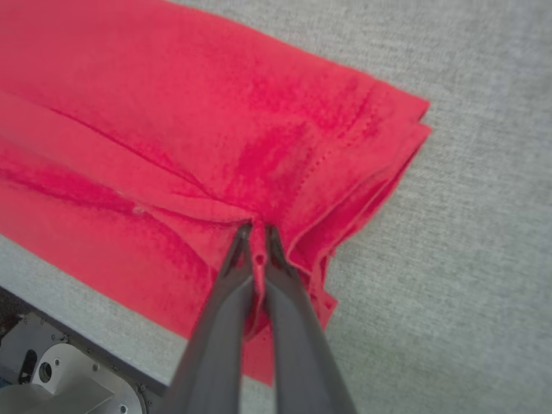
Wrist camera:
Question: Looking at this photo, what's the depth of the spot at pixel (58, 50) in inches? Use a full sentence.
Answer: The distance from the camera to the spot at pixel (58, 50) comes out to 4.9in.

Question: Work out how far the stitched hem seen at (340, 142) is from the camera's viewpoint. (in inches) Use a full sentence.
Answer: Relative to the camera, the stitched hem seen at (340, 142) sits at a depth of 4.0in.

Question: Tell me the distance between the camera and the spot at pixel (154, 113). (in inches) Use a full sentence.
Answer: The spot at pixel (154, 113) lies at roughly 4.6in from the camera.

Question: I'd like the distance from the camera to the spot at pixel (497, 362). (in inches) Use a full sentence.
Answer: From the viewpoint of this photo, the spot at pixel (497, 362) is 4.0in away.

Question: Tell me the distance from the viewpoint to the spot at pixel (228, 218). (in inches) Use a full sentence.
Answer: Seen from the camera, the spot at pixel (228, 218) lies at a depth of 4.3in.

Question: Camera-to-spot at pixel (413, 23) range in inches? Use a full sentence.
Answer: Measured from the camera, the spot at pixel (413, 23) is 4.1in away.

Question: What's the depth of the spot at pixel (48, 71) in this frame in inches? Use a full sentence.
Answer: The spot at pixel (48, 71) lies at roughly 5.0in from the camera.

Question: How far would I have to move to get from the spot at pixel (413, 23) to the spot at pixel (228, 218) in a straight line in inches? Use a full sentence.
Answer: The spot at pixel (413, 23) and the spot at pixel (228, 218) sit about 3.8in from each other.

